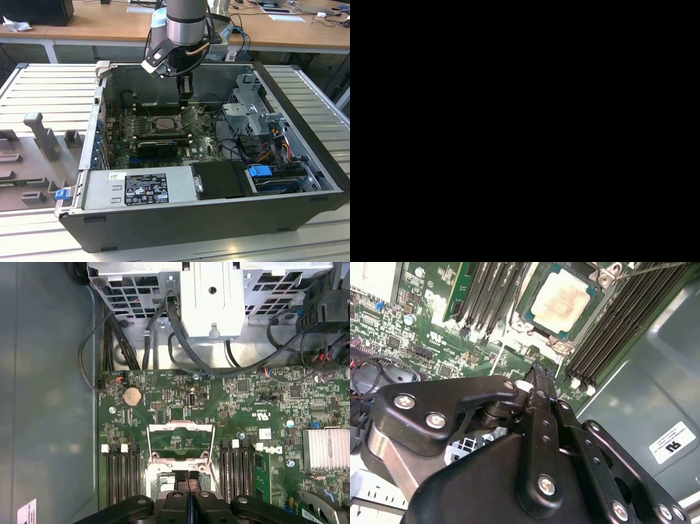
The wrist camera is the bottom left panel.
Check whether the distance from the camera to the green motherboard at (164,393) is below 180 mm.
No

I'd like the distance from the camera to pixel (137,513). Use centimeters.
9.6 cm.

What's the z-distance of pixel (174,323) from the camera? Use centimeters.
17.5 cm, roughly.

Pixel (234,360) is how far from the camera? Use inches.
Estimated at 9.7 in.

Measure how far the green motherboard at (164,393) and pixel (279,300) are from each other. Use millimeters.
Around 153 mm, point to point.

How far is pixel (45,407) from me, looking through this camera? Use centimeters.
Roughly 15.2 cm.

